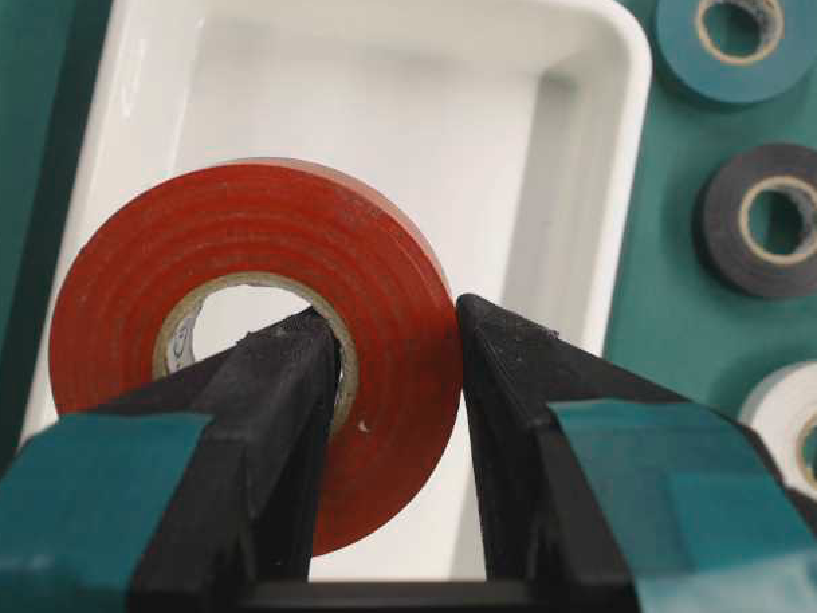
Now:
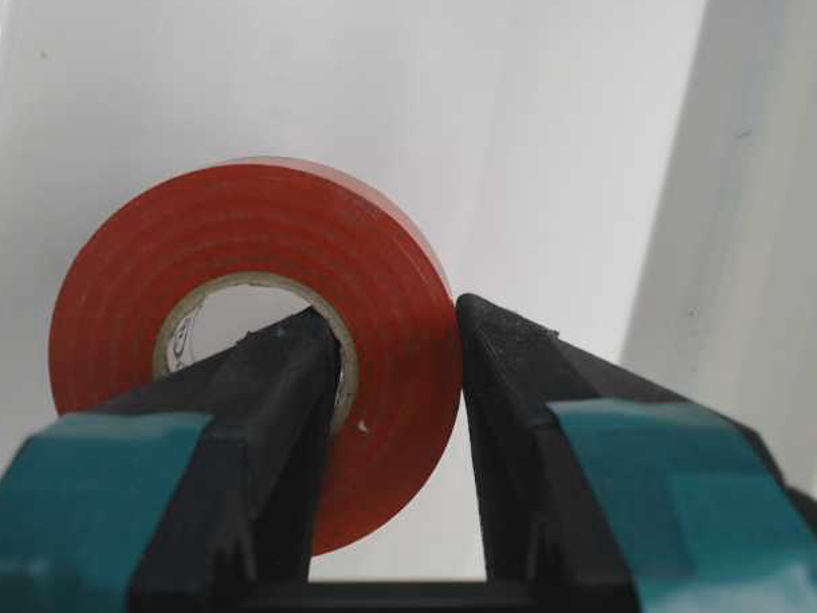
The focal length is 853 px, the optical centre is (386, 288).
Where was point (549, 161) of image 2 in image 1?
[448, 245]
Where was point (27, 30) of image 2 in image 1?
hidden
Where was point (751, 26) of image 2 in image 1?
[548, 173]
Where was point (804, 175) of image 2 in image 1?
[570, 247]
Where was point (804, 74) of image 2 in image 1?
[571, 197]
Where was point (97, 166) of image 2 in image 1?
hidden
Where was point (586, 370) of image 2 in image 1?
on the gripper
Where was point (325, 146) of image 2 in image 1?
hidden
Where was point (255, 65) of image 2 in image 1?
hidden
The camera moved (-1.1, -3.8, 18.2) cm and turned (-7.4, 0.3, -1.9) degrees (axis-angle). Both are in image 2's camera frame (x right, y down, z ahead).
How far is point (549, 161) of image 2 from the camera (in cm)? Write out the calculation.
In image 1: (448, 245)
Lens distortion: small
Without the rotation = (448, 245) rotated by (7.4, -0.3, 1.9) degrees = (448, 135)
Shift in x = 448 - 549 = -101 px
Pixels from centre = 448 - 386 = 62 px
Depth = (focal length * move right - pixels from centre * move ahead) / shift = (853 * (-1.1) - 62 * 18.2) / (-101) = (-938.3 - 1128.4) / (-101) = -2066.7 / (-101) = 20.5 cm
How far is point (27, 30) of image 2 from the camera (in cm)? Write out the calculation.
In image 1: hidden, so can't triangulate
Depth: about 20.7 cm
